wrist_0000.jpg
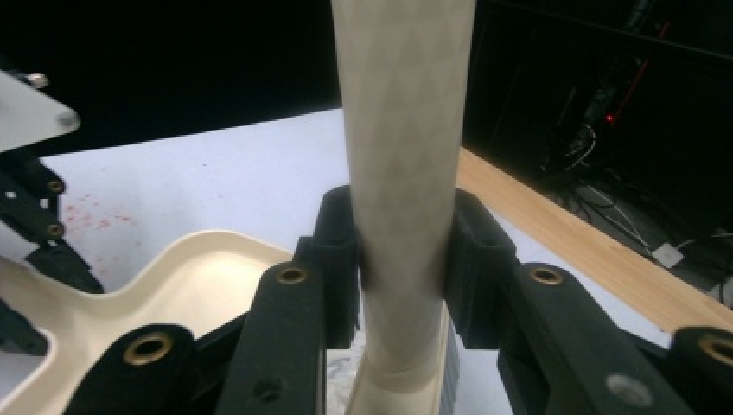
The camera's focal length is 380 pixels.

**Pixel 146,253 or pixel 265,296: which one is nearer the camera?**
pixel 265,296

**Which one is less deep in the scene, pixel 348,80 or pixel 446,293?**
pixel 348,80

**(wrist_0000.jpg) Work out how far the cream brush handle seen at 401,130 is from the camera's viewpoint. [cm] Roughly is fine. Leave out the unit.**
7

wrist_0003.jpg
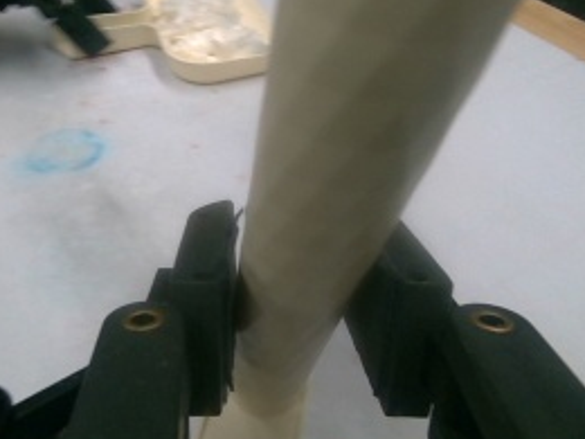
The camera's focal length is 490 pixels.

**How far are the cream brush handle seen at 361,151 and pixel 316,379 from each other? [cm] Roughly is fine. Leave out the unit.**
17

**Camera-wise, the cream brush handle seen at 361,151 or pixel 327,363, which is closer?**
cream brush handle seen at 361,151

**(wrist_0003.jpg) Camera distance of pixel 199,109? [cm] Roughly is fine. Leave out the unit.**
35

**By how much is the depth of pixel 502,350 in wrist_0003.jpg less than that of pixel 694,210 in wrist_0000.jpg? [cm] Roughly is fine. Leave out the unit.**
130

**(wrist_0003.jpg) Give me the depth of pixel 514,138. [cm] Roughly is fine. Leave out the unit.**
34

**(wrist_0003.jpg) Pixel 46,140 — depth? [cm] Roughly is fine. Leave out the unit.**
32

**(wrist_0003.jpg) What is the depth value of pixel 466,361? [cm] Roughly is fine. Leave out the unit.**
7

